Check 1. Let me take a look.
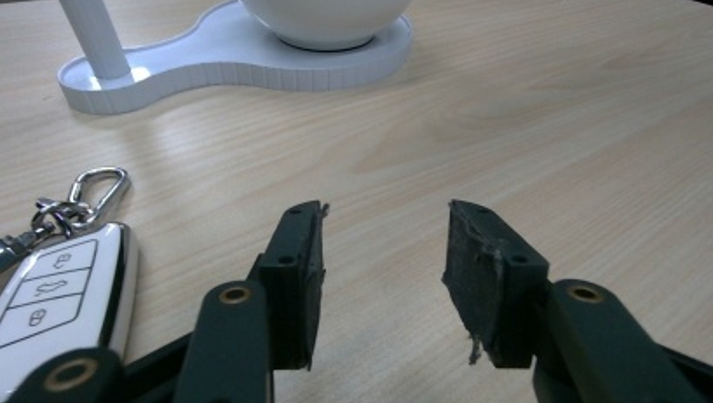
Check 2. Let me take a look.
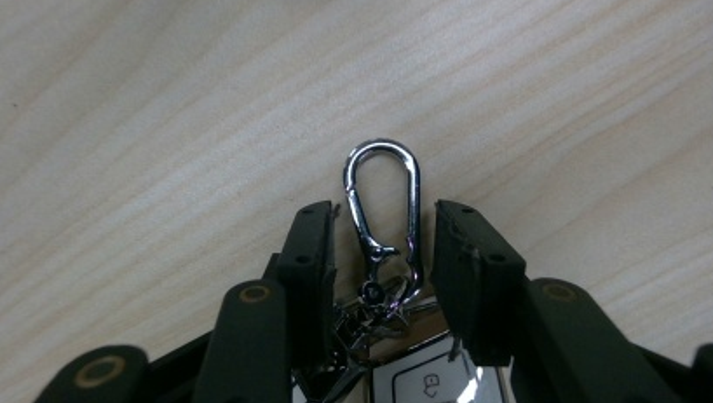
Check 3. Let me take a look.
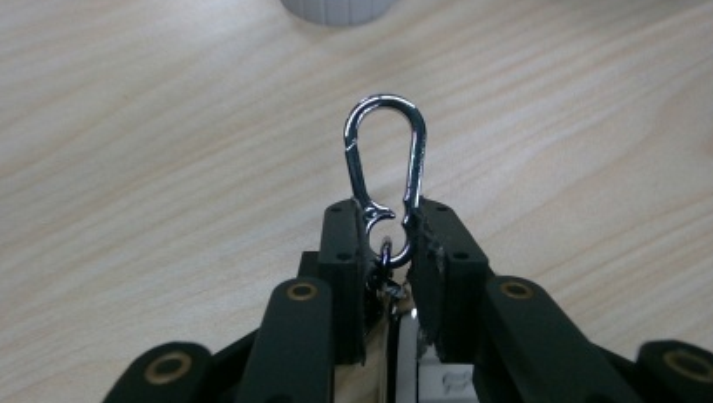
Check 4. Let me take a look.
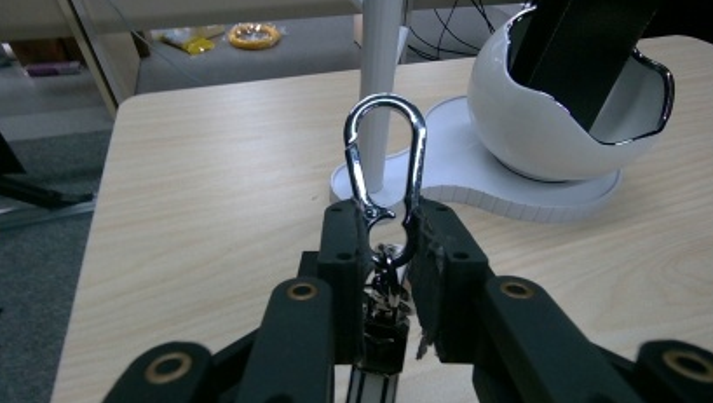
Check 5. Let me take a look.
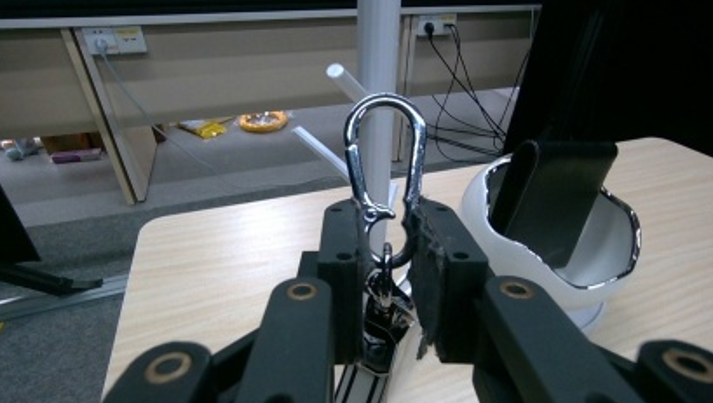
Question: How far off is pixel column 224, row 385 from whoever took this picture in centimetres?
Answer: 6 cm.

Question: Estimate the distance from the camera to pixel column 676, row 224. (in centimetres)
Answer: 43 cm.

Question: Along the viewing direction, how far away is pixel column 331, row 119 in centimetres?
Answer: 249 cm.

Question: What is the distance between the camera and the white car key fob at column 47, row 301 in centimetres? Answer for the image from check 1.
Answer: 12 cm.

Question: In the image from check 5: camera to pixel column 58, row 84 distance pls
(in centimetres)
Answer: 133 cm.

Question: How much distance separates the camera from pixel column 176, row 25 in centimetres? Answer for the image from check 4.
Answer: 141 cm.

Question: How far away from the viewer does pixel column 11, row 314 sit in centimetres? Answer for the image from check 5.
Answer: 110 cm.

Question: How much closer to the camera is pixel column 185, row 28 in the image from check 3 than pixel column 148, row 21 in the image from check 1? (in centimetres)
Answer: 16 cm.

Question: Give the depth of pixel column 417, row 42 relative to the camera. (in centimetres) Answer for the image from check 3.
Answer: 16 cm.

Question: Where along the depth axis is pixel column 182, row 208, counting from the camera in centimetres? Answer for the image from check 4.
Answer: 28 cm.

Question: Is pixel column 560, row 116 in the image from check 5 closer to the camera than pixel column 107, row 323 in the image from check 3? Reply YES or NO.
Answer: NO.

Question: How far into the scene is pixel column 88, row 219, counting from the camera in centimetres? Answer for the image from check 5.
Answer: 155 cm.

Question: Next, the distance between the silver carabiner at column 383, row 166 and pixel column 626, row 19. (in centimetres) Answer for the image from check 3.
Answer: 12 cm.

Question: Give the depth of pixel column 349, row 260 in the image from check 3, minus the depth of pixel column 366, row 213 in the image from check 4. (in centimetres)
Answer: -4 cm.

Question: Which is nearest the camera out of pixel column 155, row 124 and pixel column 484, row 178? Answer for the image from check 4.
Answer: Pixel column 484, row 178.

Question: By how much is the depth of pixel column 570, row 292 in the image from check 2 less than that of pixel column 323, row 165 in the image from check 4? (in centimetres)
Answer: 25 cm.

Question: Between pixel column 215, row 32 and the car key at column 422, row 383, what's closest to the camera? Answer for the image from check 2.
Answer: The car key at column 422, row 383.

